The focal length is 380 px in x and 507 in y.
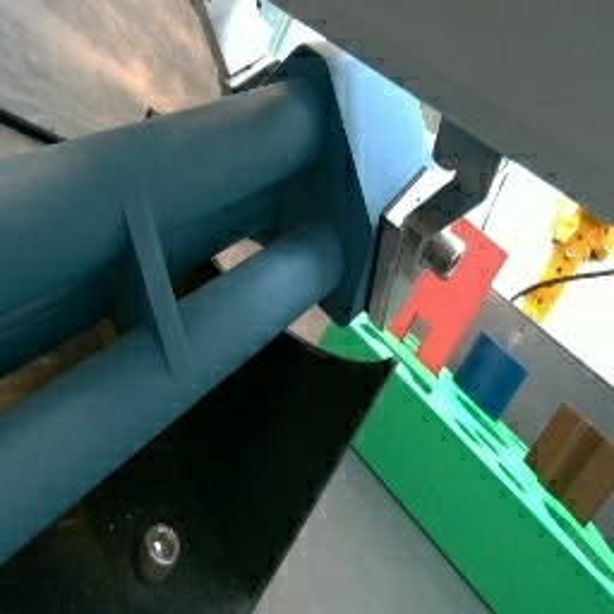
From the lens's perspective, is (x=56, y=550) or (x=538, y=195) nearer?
(x=56, y=550)

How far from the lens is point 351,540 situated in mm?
177

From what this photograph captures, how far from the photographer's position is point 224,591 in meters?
0.107

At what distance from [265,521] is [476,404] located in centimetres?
32.7

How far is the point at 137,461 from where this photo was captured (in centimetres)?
11.9

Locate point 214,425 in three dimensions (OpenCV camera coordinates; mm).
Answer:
(-28, 29, 123)

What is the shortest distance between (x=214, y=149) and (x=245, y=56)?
2.73 inches

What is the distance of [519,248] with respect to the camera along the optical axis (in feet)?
6.527

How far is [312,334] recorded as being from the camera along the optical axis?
387 mm

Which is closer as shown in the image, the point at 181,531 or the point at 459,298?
the point at 181,531

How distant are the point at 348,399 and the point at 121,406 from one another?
6.0cm

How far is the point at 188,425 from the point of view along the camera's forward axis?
0.128 metres

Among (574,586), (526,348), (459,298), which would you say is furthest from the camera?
(526,348)

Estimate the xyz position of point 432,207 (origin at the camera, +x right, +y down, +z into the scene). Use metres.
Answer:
(0.035, -0.020, 0.099)

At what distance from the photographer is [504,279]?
2035mm

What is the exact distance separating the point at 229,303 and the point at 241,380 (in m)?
0.039

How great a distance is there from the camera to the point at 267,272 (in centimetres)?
9.4

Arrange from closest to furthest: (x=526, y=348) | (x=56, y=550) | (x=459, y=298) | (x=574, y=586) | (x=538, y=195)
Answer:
1. (x=56, y=550)
2. (x=574, y=586)
3. (x=459, y=298)
4. (x=526, y=348)
5. (x=538, y=195)

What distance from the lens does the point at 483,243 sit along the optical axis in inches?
12.58

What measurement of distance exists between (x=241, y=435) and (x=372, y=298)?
0.053 metres

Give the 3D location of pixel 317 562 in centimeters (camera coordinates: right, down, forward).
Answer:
(0.7, 7.8, 15.2)

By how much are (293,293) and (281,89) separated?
0.038 meters

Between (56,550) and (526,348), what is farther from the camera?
(526,348)
